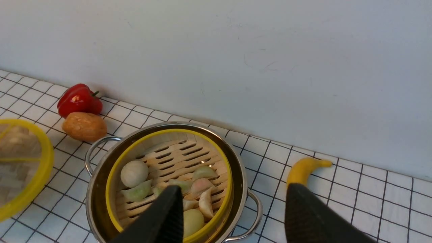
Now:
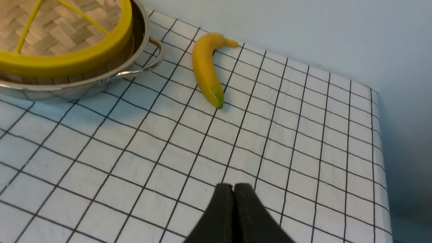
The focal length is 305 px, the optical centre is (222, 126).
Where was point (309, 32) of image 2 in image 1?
[410, 152]
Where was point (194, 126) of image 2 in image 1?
out of view
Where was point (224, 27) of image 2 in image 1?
[316, 146]
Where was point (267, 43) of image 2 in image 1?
[363, 158]
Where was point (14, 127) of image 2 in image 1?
out of view
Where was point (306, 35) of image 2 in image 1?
[406, 154]
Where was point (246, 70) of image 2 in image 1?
[343, 194]
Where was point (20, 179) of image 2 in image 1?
out of view
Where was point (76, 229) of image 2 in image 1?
out of view
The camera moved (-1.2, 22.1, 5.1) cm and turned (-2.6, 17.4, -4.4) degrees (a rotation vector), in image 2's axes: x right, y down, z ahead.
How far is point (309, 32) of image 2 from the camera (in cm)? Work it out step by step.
In image 1: (410, 152)
Lens distortion: small
Without the rotation = (410, 152) rotated by (2.6, -17.4, 4.4) degrees = (297, 145)
Parallax in y = 145 − 32 = 113 px
Pixels from centre = 145 − 126 = 19 px
Depth = (focal length × move down − pixels from centre × move ahead) ÷ parallax = (305 × 22.1 − 19 × 5.1) ÷ 113 = (6740.5 − 96.9) ÷ 113 = 6643.6 ÷ 113 = 58.8 cm
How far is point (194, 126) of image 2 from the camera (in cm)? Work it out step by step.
In image 1: out of view, so can't triangulate
Estimated depth ≈ 47.9 cm
